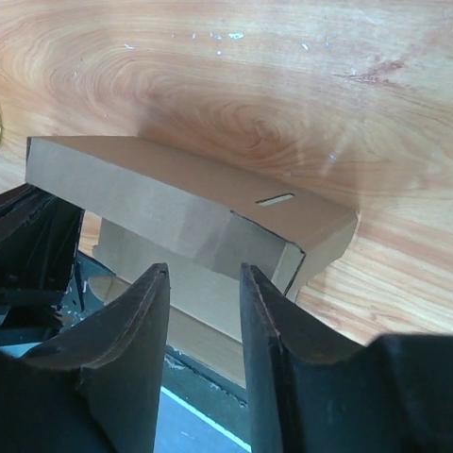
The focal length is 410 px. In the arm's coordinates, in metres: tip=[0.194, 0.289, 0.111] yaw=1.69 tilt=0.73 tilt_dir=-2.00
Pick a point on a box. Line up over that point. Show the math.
Box: pixel (197, 214)
Going straight down, the gripper lands at: (208, 257)
Gap right in the image ≈ -0.009 m
Gap up in the image ≈ 0.013 m
Image right, in the arm's axes = (cos(yaw), sin(yaw)) = (cos(1.69), sin(1.69)) = (-0.119, 0.993)
Image up, in the arm's axes = (-sin(yaw), cos(yaw)) = (-0.993, -0.119)
Move = gap right * image right + gap up * image up = -0.009 * (-0.119, 0.993) + 0.013 * (-0.993, -0.119) = (-0.012, -0.010) m
Target = tip + move = (0.194, 0.289) + (-0.012, -0.010) = (0.182, 0.279) m
Length of the move = sqrt((-0.012)^2 + (-0.010)^2) = 0.016 m
Lined up to begin with (within 0.02 m)? 0.016 < 0.02, so yes
